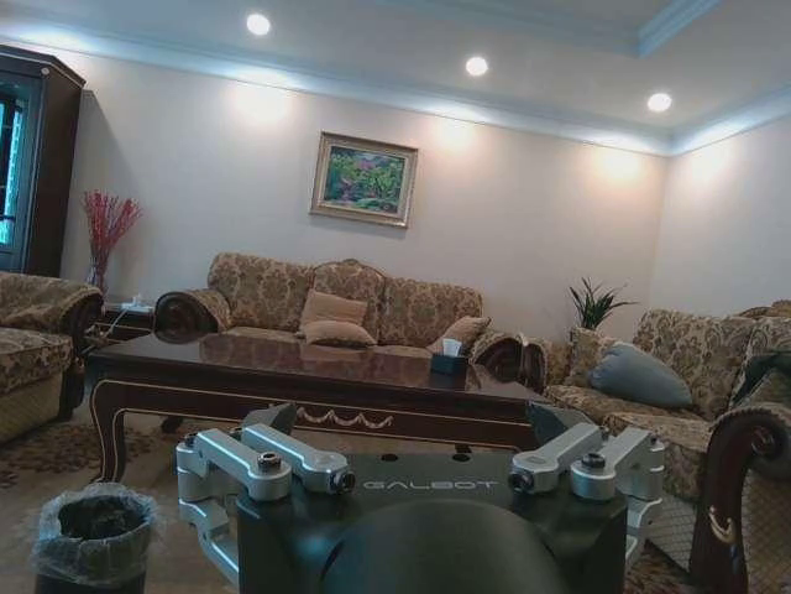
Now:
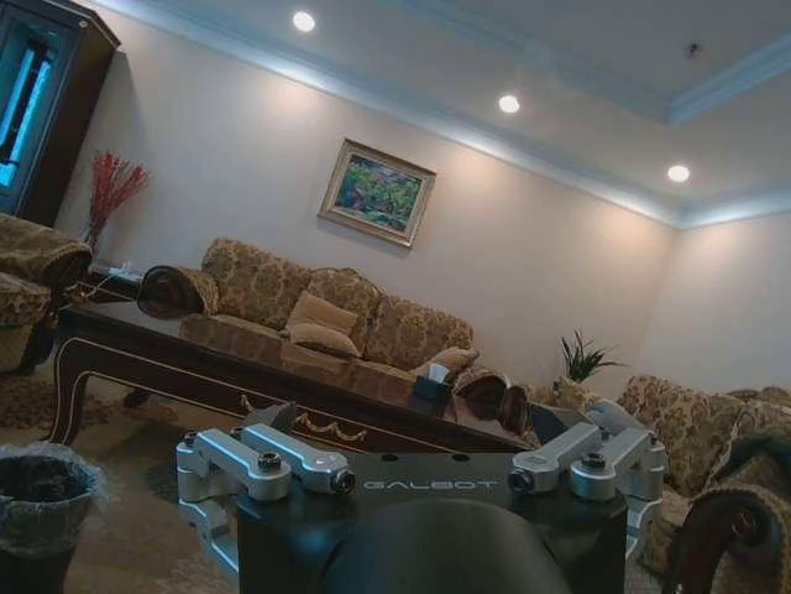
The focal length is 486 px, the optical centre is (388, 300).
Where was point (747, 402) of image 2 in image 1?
[758, 320]
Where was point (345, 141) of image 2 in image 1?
[322, 135]
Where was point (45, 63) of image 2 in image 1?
[16, 116]
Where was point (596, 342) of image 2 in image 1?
[604, 285]
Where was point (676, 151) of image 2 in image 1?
[652, 81]
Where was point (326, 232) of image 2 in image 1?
[321, 227]
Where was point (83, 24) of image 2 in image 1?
[45, 70]
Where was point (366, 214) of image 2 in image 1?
[356, 203]
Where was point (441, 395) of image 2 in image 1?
[459, 368]
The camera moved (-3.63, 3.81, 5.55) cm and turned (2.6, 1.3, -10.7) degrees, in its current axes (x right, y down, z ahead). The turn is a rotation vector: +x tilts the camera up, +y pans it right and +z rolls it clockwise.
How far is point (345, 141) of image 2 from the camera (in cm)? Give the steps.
Same point in image 1: (322, 135)
Lens distortion: small
Corrected for the turn = (322, 135) rotated by (-2.6, -1.3, 10.7) degrees = (341, 149)
Shift in y = 149 − 141 = 8 px, too small to triangulate
Depth ≈ 381.0 cm
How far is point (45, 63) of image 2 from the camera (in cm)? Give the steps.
Same point in image 1: (16, 116)
Lens distortion: small
Corrected for the turn = (16, 116) rotated by (-2.6, -1.3, 10.7) degrees = (44, 72)
Shift in y = 72 − 63 = 9 px, too small to triangulate
Depth ≈ 319.5 cm
